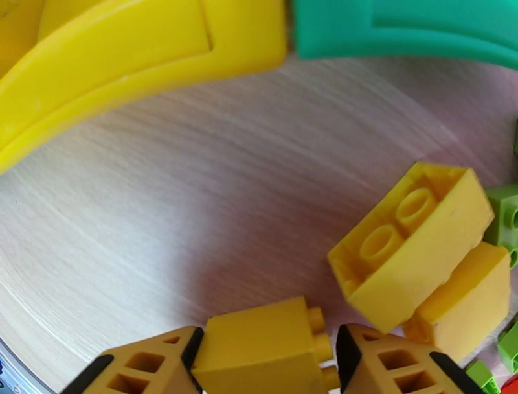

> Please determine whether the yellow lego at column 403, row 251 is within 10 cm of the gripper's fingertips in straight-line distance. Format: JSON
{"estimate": true}
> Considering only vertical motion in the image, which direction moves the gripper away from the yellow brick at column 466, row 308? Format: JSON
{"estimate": "down"}
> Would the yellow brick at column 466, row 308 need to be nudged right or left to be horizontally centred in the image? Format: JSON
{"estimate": "left"}
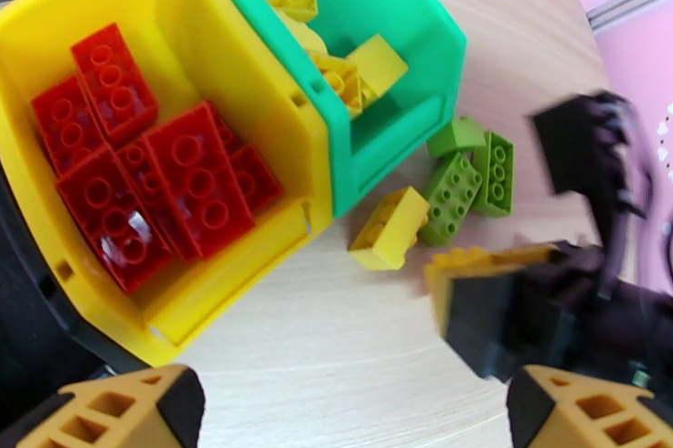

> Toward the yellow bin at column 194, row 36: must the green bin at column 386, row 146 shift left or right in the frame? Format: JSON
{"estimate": "left"}
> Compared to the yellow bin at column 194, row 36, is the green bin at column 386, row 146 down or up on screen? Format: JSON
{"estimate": "down"}
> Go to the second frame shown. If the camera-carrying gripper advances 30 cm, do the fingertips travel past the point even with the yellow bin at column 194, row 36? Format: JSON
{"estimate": true}
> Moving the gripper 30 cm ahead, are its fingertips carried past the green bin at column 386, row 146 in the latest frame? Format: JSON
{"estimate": true}
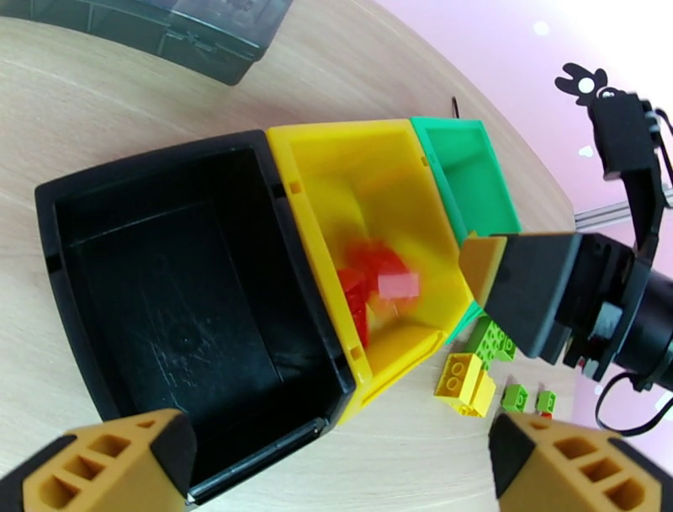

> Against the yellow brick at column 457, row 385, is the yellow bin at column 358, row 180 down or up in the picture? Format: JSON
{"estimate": "up"}
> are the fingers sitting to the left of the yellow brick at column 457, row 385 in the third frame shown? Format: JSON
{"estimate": true}
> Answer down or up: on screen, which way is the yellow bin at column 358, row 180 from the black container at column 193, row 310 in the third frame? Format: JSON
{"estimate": "up"}
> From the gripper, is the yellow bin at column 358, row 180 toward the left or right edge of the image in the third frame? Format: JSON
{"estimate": "right"}
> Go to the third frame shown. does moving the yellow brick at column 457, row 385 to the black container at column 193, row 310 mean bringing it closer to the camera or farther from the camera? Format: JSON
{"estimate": "closer"}
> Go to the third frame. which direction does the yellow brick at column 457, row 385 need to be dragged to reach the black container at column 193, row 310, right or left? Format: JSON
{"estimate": "left"}
